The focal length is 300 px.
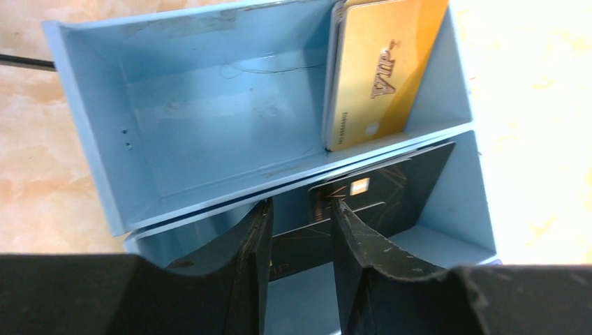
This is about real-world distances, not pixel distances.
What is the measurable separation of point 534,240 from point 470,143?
0.190 m

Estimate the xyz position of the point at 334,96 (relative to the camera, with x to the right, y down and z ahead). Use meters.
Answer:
(0.018, -0.038, 0.162)

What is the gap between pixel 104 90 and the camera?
12.6 cm

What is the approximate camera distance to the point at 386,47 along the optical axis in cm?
14.8

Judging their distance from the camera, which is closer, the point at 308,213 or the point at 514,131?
the point at 308,213

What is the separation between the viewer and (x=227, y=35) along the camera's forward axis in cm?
14.5

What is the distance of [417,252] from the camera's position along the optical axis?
182 mm

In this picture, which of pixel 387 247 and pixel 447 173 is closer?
pixel 387 247

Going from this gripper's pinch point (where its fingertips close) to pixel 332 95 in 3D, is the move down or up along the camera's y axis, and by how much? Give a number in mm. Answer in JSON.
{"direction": "up", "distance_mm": 58}

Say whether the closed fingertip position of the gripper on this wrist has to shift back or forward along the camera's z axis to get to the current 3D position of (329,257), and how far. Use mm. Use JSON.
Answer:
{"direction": "forward", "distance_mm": 38}

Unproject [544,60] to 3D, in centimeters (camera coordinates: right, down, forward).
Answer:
(21.3, -9.4, 26.1)

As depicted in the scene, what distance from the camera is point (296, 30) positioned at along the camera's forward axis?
162 millimetres

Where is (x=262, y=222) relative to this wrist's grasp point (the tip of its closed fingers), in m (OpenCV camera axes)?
(-0.014, 0.001, -0.039)

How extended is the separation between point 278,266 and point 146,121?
0.368 ft

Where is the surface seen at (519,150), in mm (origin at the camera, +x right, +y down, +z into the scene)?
(190, -15, 260)

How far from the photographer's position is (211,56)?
16.4cm

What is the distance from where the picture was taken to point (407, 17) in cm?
14.2

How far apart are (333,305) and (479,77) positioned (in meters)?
0.210

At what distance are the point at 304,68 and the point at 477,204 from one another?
0.429 ft

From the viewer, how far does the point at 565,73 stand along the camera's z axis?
0.270m

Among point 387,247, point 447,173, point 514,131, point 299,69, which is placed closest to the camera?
point 387,247

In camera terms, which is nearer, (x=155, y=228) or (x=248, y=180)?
(x=155, y=228)

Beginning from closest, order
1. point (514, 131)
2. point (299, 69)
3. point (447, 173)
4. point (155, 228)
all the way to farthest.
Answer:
1. point (155, 228)
2. point (447, 173)
3. point (299, 69)
4. point (514, 131)

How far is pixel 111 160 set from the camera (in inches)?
4.43

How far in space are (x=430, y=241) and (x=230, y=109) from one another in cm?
14.9

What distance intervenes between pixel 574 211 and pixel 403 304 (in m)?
0.339

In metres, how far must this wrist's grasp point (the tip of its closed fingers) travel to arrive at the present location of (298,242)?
0.026
